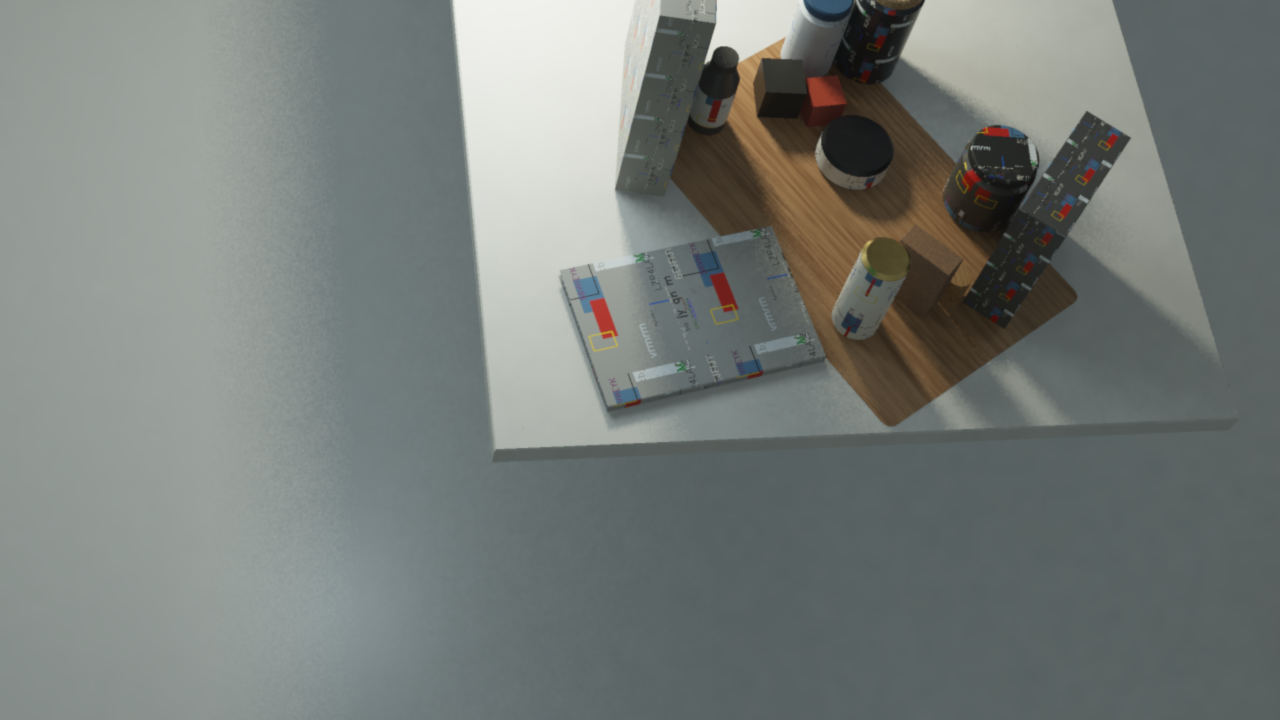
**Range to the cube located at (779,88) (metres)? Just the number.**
2.07

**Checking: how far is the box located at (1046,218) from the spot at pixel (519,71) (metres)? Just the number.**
0.62

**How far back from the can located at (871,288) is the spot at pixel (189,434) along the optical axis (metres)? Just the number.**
0.74

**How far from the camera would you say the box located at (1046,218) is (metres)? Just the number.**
1.86

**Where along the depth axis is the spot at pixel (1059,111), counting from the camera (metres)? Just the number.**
2.18

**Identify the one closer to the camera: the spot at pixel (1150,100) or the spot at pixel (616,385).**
spot at pixel (616,385)

